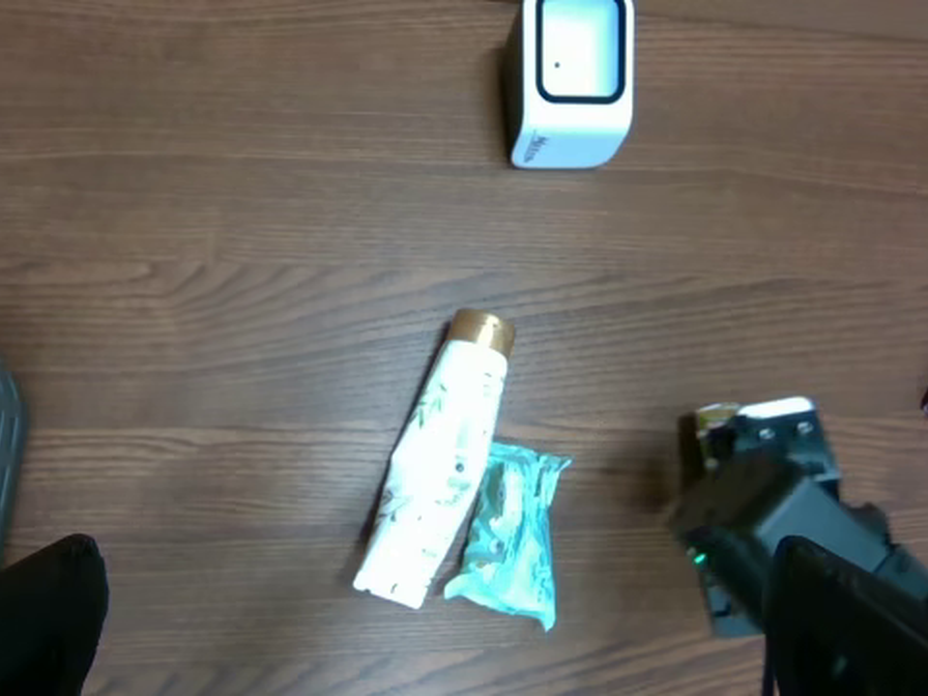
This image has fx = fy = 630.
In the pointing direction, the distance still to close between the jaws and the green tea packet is 9.5 inches.
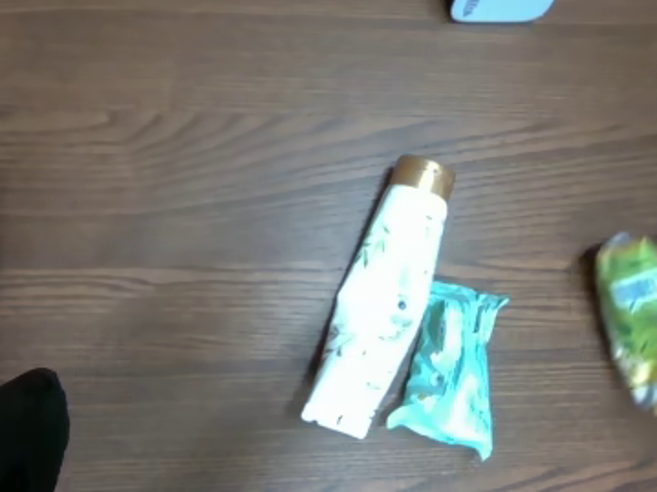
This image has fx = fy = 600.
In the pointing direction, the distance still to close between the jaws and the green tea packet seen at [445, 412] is 9.5 inches.
